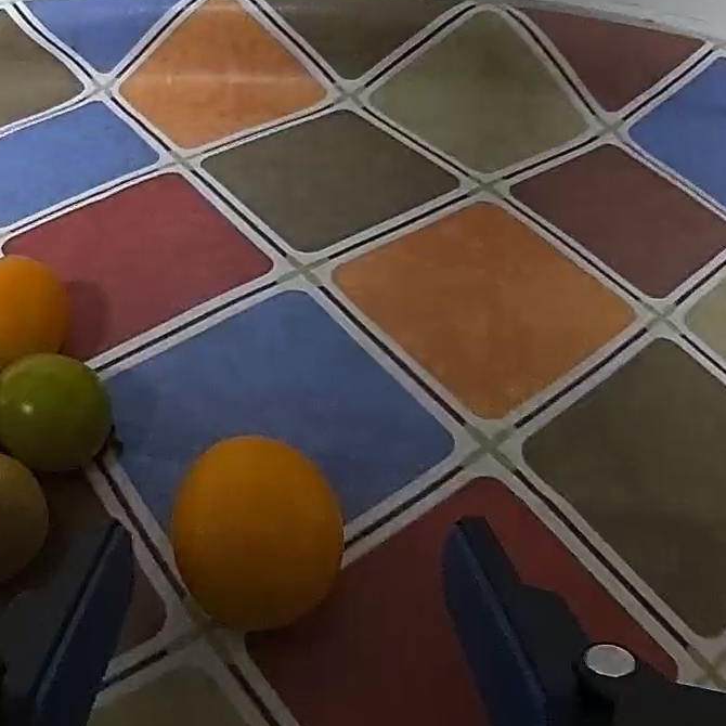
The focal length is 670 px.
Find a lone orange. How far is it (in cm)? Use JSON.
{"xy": [259, 531], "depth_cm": 11.5}
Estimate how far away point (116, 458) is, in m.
0.156
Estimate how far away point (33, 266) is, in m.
0.164
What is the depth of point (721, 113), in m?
0.232
